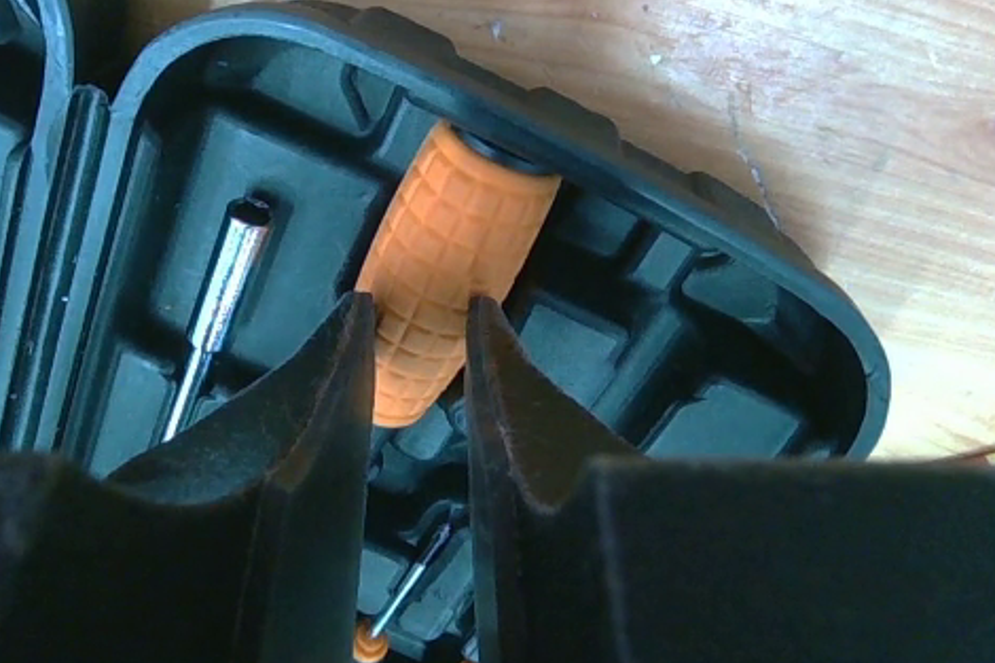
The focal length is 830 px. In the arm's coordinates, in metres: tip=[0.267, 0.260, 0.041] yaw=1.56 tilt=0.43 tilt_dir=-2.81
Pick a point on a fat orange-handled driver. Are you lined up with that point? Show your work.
Fat orange-handled driver: at (466, 214)
Spot straight below the gripper: (422, 318)
Gap right in the picture ≈ 0.008 m
Gap up in the picture ≈ 0.020 m
Picture right, in the arm's axes = (cos(yaw), sin(yaw)) = (cos(1.56), sin(1.56)) = (0.011, 1.000)
Picture up, in the arm's axes = (-sin(yaw), cos(yaw)) = (-1.000, 0.011)
Move = gap right * picture right + gap up * picture up = 0.008 * (0.011, 1.000) + 0.020 * (-1.000, 0.011) = (-0.020, 0.008) m
New position = tip + move = (0.267, 0.260) + (-0.020, 0.008) = (0.247, 0.268) m
Length of the move = sqrt((-0.020)^2 + 0.008^2) = 0.022 m
Lined up (within 0.02 m)? 0.022 >= 0.02, so no
